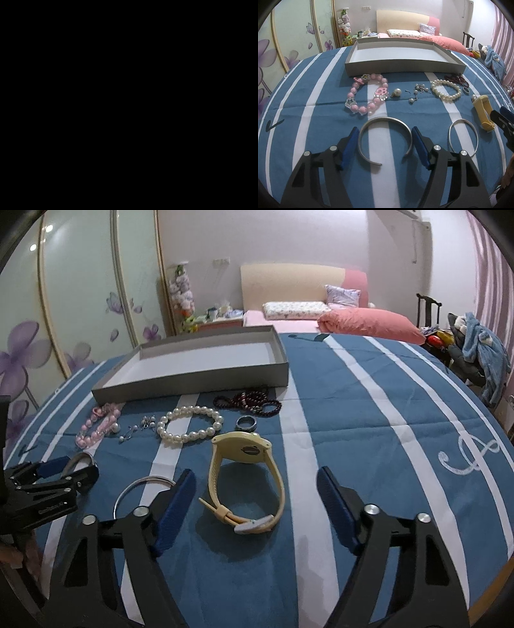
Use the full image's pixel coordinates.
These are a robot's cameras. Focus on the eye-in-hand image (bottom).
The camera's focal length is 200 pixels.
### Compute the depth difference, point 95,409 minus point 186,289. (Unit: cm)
-143.3 cm.

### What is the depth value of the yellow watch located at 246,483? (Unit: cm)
15.8 cm.

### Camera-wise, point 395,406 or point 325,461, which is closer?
Point 325,461.

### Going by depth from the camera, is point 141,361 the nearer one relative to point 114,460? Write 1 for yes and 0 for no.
0

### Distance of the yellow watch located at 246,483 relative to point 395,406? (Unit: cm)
21.5 cm.

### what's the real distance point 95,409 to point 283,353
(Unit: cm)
31.2 cm.

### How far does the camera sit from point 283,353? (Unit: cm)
27.2 cm.

